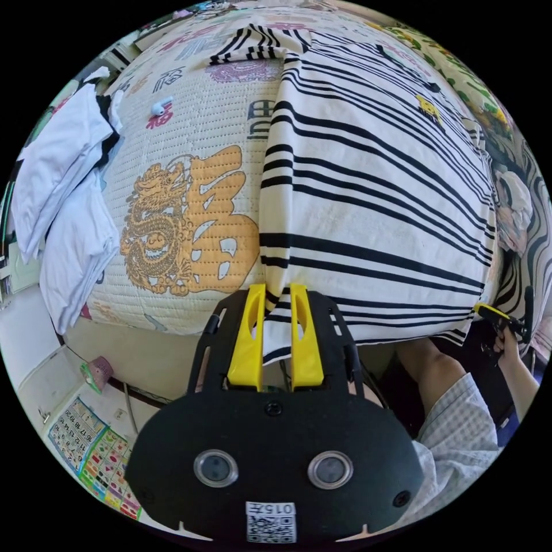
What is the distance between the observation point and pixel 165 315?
0.187 m

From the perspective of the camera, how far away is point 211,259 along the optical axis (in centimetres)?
17.6

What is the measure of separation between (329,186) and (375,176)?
69 mm

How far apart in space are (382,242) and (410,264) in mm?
61

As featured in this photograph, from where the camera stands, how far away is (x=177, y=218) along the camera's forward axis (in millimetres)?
164

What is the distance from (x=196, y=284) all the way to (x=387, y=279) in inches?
9.69

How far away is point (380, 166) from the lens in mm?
153

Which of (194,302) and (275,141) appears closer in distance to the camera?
(275,141)

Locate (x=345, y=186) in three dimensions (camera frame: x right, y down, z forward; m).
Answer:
(0.078, -0.111, 0.161)

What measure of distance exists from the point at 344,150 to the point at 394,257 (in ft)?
0.497

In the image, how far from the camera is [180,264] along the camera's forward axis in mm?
174

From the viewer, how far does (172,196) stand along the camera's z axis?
6.20 inches

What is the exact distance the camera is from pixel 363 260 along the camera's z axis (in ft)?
0.595

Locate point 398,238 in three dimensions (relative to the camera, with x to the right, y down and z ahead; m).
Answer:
(0.159, -0.057, 0.175)

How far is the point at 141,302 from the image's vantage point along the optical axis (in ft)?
0.580

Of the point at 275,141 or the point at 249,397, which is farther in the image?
the point at 275,141

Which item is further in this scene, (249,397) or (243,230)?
(243,230)

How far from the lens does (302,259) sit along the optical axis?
0.180 metres

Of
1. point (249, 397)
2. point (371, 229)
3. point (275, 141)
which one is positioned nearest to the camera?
point (249, 397)

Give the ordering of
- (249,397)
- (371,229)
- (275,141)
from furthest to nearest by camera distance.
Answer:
1. (371,229)
2. (275,141)
3. (249,397)

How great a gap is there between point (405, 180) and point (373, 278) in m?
0.150

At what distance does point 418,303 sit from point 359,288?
131 millimetres

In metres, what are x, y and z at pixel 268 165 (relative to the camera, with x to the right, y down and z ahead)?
(-0.011, -0.122, 0.145)
